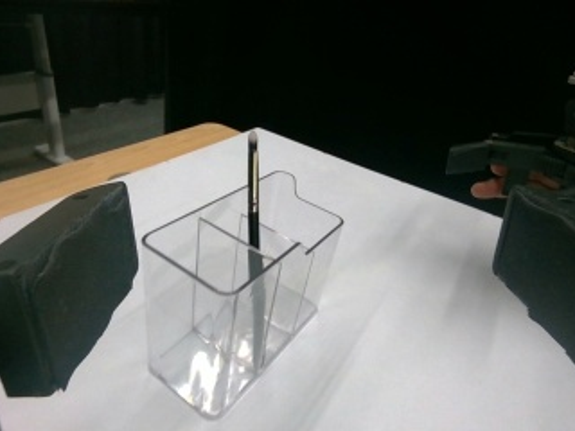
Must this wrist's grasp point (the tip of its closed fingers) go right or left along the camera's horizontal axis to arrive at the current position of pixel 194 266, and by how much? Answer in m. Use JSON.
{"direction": "left", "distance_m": 0.067}

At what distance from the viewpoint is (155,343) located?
0.231 meters

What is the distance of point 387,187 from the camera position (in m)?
0.541

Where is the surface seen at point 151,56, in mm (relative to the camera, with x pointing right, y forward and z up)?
(-793, 2273, 930)

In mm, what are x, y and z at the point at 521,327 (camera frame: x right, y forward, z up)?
(205, 339, -98)

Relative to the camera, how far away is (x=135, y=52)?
7.182 feet

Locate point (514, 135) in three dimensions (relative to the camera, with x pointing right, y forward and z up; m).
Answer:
(0.202, 0.345, 0.071)

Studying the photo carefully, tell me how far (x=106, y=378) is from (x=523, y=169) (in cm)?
35.7

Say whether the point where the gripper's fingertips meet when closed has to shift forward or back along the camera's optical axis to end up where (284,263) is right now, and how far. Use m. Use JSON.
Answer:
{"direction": "forward", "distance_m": 0.098}

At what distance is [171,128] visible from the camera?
144.6 centimetres

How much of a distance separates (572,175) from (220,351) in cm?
29.1

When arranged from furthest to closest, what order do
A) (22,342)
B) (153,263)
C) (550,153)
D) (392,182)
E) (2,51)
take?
1. (2,51)
2. (392,182)
3. (550,153)
4. (153,263)
5. (22,342)

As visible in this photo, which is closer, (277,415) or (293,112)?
(277,415)

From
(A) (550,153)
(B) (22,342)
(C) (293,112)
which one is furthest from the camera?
(C) (293,112)

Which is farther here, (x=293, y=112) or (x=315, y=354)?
(x=293, y=112)

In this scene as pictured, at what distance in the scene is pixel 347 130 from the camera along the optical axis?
3.195 feet

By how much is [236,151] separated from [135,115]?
188.4 centimetres

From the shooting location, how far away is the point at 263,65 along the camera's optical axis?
3.566 feet

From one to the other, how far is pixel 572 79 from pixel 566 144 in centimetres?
5.1

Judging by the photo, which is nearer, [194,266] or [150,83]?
[194,266]

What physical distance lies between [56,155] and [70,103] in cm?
60.0

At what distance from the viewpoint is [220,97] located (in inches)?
48.82

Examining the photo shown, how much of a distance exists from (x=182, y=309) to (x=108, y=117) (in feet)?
7.283

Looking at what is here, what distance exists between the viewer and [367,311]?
1.072 ft

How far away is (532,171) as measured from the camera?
1.104ft

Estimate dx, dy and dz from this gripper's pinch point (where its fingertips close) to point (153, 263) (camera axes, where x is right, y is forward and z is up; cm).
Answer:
(-7.7, 8.4, -2.2)

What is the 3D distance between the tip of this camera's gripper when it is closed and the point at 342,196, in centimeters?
39.3
